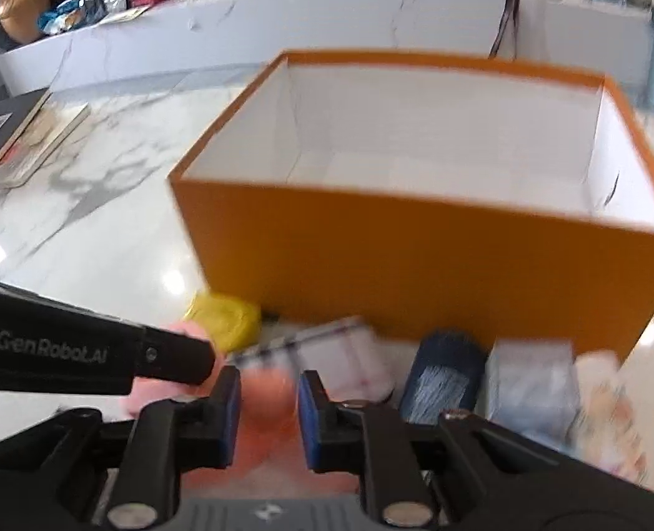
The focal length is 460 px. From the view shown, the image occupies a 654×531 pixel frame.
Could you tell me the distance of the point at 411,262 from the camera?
0.248 metres

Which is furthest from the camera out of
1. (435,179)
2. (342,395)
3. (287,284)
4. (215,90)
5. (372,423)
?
(215,90)

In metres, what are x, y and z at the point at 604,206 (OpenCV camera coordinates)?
(0.222, -0.047, 0.324)

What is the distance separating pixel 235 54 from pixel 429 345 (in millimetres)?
1804

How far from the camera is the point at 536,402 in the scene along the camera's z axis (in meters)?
0.217

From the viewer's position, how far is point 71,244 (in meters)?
0.416

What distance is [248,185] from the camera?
24.3cm

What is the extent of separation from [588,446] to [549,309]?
0.265ft

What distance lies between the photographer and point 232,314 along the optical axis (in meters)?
0.307

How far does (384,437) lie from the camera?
8.1cm

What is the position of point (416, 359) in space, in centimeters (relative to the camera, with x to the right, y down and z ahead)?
(5.3, 5.4, 26.9)

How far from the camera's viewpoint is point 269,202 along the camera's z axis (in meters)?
0.247

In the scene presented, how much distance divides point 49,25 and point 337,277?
2.410 m

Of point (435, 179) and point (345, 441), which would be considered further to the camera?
point (435, 179)

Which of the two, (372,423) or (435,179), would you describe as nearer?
(372,423)

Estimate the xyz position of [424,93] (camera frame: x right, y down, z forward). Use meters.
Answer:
(0.088, -0.151, 0.389)

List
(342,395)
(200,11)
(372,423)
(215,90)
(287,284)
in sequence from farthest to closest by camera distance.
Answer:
1. (200,11)
2. (215,90)
3. (287,284)
4. (342,395)
5. (372,423)

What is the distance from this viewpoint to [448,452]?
0.080 metres

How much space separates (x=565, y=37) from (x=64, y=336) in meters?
1.822

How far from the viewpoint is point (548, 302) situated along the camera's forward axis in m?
0.240

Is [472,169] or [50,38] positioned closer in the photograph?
[472,169]

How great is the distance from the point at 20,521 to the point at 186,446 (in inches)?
1.56

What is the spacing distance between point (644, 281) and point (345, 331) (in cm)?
18.2
